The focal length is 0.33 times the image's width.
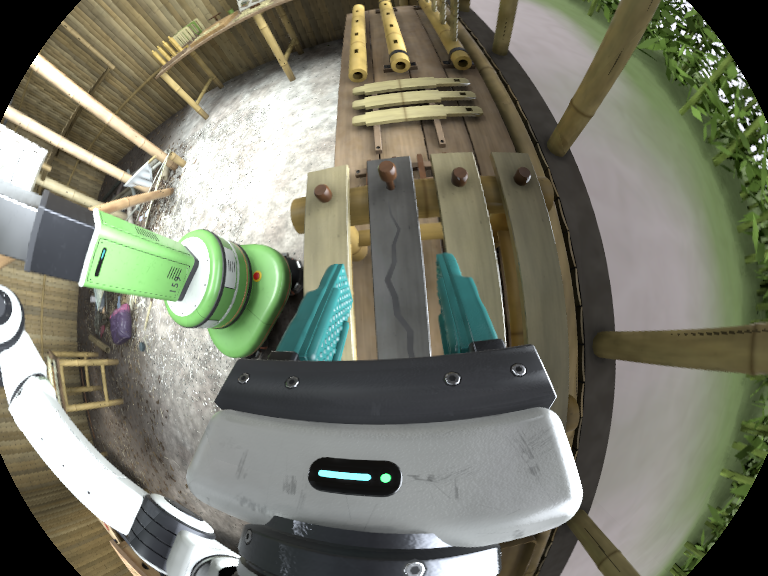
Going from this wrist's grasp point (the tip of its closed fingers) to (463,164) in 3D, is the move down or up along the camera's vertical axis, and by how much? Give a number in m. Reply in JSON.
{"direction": "up", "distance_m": 0.114}

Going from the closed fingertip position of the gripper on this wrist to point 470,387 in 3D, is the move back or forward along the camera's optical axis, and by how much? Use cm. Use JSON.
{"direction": "back", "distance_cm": 9.8}

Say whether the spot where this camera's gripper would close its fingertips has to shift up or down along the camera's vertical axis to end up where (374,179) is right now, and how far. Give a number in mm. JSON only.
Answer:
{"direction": "up", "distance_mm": 98}

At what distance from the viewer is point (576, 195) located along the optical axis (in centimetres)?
36.1

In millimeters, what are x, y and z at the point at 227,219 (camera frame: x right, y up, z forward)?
(-1005, 440, 1362)

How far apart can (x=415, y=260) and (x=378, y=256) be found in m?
0.032

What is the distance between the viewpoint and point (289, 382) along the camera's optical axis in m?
0.064

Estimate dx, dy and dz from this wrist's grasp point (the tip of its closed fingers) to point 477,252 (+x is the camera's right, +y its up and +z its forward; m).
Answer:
(0.074, 0.024, 0.049)

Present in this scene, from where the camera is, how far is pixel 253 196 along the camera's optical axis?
135.3 centimetres

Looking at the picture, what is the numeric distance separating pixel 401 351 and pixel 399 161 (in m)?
0.177

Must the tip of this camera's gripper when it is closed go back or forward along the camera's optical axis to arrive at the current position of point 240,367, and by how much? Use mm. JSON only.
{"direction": "back", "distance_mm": 83}

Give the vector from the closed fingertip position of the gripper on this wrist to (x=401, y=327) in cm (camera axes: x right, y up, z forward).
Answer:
(0.9, -3.8, 4.9)

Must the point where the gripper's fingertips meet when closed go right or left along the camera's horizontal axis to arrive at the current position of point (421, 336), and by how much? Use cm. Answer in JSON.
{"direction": "right", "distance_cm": 2.5}

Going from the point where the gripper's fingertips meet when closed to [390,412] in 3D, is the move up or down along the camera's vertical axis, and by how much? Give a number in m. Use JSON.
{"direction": "down", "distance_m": 0.034}

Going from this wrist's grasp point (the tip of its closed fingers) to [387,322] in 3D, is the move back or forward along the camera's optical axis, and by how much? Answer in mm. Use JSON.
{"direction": "forward", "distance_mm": 51}

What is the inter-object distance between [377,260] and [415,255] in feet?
0.107

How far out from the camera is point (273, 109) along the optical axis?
148.0 cm

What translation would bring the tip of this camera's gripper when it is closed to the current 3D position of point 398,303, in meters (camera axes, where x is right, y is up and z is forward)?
(0.007, -0.018, 0.052)

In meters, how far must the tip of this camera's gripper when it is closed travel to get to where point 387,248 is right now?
0.067

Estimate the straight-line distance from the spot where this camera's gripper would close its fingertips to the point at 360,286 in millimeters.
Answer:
248
